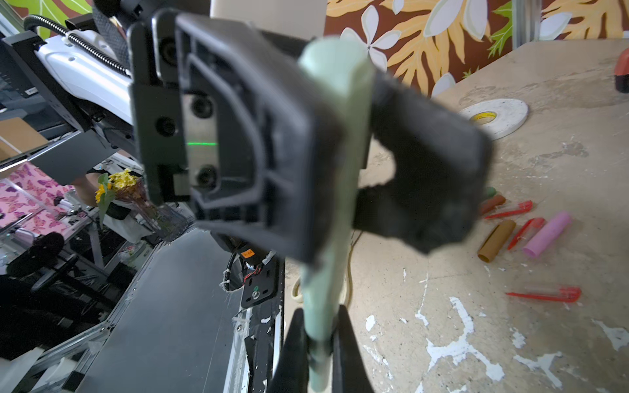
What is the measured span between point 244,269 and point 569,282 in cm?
45.4

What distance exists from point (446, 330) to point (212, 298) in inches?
16.55

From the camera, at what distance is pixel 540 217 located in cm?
25.0

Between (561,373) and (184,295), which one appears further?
(184,295)

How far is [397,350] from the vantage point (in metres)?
0.24

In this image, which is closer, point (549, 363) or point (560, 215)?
point (549, 363)

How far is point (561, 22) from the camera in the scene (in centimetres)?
50.0

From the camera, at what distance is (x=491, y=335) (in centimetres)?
20.7

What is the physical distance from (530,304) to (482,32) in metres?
0.65

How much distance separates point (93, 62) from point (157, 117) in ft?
0.83

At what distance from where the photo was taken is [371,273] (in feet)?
1.03

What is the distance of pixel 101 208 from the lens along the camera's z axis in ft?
2.17

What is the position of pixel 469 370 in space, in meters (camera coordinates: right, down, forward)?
(0.140, 0.148, 0.199)

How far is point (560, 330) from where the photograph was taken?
18.8cm

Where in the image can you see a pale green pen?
[354,121]

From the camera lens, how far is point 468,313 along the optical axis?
22.8 centimetres

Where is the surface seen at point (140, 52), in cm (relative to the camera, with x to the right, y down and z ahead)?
(-6.2, -4.8, 7.9)
